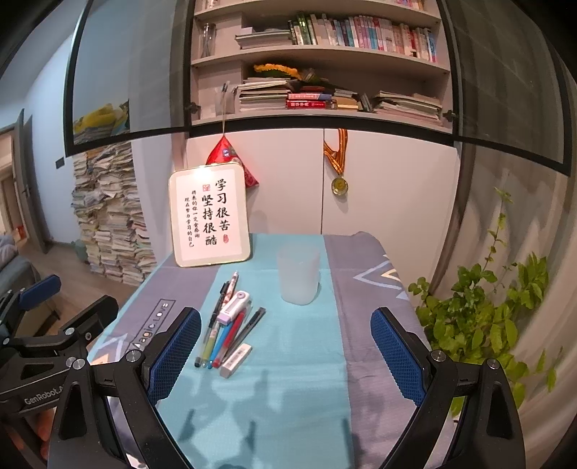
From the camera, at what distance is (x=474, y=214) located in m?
0.643

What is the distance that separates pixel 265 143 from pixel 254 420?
2.475 ft

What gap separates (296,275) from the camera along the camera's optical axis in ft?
1.207

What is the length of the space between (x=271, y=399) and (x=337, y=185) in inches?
26.33

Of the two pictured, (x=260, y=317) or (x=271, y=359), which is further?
(x=260, y=317)

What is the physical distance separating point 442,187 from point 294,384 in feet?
2.701

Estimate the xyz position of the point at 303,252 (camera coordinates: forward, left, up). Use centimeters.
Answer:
(40.6, -3.0, -1.2)

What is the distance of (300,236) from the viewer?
2.117ft

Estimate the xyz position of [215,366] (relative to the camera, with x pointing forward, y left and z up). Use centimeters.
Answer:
(27.2, 10.2, -17.2)

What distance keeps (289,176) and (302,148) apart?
0.361 ft

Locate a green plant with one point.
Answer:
(480, 314)

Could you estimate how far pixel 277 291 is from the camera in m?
0.431

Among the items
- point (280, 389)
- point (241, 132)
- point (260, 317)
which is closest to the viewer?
point (280, 389)

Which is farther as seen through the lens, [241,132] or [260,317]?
[241,132]

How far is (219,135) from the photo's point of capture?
2.298ft

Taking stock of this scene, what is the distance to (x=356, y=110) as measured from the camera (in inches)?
26.44

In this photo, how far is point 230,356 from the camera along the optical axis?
0.283 metres

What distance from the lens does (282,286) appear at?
15.81 inches
